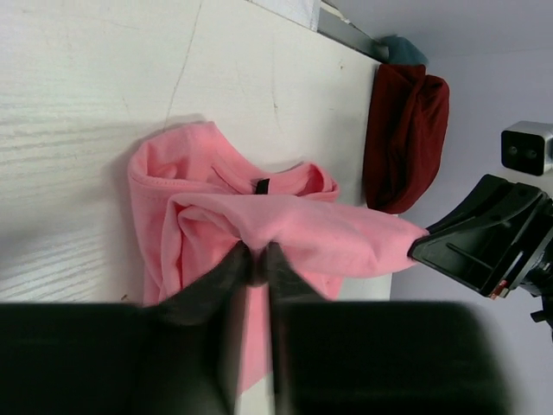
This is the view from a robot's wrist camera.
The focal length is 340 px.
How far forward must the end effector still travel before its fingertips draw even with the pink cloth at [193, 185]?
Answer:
1.6in
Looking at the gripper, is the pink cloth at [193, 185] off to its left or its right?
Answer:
Left
